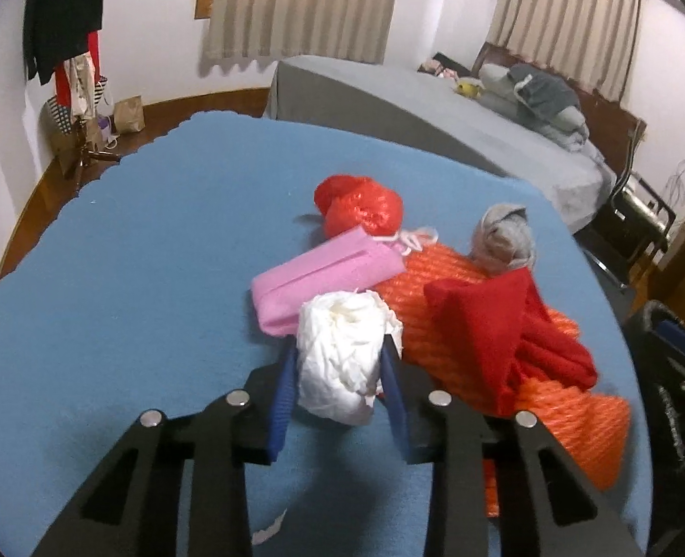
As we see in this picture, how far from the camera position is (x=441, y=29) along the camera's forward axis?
220.4cm

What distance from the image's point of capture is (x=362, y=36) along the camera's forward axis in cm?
189.6

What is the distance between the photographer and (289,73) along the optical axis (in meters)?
1.405

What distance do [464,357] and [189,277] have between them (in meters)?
0.167

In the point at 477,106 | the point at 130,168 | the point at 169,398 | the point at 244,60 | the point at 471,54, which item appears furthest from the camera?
the point at 471,54

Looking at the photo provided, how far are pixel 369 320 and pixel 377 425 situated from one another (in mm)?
58

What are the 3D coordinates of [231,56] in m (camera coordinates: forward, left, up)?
(1.565, 0.811, 1.615)

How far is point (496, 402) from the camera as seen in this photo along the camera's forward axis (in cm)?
10.3

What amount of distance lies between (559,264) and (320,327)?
0.290m

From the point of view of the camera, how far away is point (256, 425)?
69mm

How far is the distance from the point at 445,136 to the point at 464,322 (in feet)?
2.721

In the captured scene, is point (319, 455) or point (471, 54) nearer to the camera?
point (319, 455)

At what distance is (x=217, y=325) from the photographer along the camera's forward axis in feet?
0.505

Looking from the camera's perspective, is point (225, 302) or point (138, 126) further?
point (138, 126)

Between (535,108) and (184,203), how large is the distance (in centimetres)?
176.0

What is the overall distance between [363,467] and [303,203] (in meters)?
0.205

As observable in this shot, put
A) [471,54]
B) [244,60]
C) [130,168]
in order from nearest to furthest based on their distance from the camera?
[130,168] < [244,60] < [471,54]

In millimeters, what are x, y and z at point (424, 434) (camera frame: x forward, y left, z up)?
(66, -21, -41)

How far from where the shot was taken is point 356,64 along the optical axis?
1.447 meters

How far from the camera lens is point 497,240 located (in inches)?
6.36

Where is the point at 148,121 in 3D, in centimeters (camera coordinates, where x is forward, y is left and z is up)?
(158.5, 144.0, 115.8)

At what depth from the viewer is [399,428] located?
7.5cm

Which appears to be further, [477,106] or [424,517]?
[477,106]
